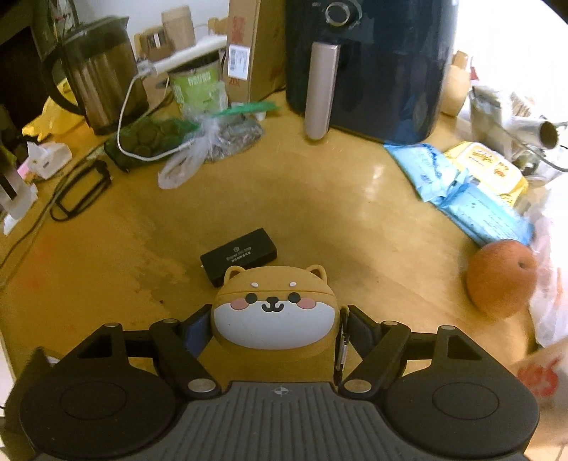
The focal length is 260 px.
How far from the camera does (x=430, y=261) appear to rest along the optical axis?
248 mm

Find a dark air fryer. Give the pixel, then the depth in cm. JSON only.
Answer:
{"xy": [369, 64], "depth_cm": 26.6}

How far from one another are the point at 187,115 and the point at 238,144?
0.403 feet

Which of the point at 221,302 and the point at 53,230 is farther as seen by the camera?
the point at 53,230

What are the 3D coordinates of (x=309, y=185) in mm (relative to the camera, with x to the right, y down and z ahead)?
(35, -73, 317)

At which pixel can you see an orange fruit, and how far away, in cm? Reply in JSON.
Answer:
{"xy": [501, 280], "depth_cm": 17.3}

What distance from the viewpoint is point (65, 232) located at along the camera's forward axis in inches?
11.88

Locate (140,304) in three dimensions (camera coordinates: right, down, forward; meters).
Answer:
(-0.141, 0.059, 0.237)

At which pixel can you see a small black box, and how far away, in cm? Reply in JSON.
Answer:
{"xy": [239, 256], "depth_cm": 24.5}

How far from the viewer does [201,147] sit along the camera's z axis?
34.7cm

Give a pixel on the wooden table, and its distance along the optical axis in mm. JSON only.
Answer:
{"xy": [320, 213], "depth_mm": 291}

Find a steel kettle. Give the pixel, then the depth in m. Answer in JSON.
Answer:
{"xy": [103, 82], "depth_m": 0.381}

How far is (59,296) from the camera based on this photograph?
24.2cm

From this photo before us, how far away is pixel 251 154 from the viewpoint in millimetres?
359

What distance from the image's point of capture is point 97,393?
43 mm

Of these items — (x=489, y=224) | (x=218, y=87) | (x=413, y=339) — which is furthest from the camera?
(x=218, y=87)

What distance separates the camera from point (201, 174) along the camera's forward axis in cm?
34.1

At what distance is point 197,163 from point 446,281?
34.0cm

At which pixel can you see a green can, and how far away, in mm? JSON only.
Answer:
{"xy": [197, 85], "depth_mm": 376}

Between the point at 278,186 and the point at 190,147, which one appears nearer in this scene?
the point at 278,186

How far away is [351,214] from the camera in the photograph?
0.947ft

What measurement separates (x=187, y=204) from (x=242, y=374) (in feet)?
0.684

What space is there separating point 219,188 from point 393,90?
264 mm
